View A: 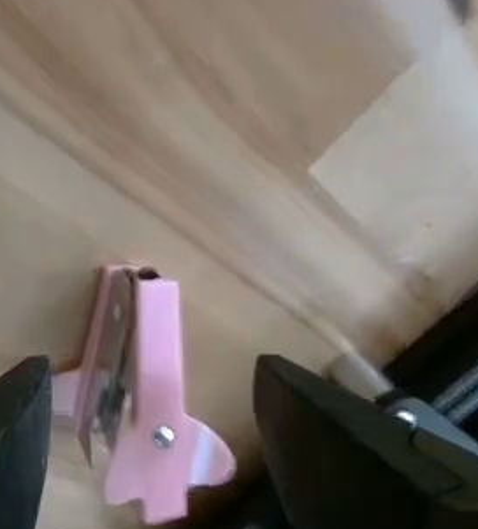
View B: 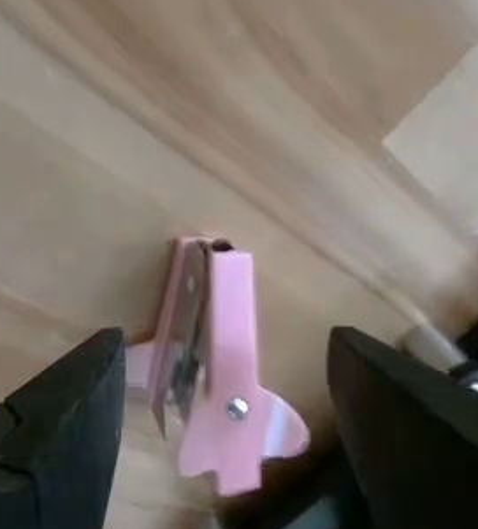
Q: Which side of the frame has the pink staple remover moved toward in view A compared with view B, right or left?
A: left
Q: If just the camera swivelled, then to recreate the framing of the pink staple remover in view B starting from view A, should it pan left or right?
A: left
